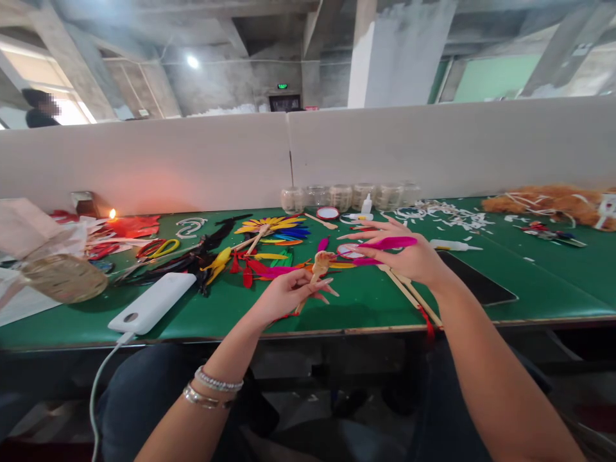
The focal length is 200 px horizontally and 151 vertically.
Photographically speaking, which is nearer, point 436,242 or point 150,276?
point 150,276

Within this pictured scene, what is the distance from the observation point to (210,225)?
27.04 inches

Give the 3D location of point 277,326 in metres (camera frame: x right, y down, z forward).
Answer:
(-0.051, 0.208, 0.329)

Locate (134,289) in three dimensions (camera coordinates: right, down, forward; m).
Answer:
(-0.378, 0.171, 0.415)

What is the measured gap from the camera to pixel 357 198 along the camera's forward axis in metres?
0.72

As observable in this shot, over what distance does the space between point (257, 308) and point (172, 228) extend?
0.60 metres

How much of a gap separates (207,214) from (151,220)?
20.6 cm

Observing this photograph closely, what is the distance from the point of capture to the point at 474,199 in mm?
843

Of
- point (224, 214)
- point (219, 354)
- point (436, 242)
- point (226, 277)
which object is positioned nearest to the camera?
point (219, 354)

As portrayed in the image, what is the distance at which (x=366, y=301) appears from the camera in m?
0.38

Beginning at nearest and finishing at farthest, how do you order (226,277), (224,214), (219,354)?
(219,354), (226,277), (224,214)

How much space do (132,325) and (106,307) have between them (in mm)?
130

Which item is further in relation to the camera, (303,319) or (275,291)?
(303,319)

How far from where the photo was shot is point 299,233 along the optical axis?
601mm

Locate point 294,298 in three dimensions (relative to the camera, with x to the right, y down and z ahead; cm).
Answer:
(-1.9, 12.1, 27.0)

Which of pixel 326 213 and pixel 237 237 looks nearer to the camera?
pixel 237 237

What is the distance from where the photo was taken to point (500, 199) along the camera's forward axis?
0.76 meters

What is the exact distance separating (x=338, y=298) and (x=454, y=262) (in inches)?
11.74

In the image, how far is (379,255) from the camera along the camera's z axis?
0.859 feet

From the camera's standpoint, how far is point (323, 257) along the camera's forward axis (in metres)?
0.29

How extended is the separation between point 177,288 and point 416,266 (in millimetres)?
421

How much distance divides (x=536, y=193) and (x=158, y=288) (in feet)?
3.85

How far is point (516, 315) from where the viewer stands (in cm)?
35.5
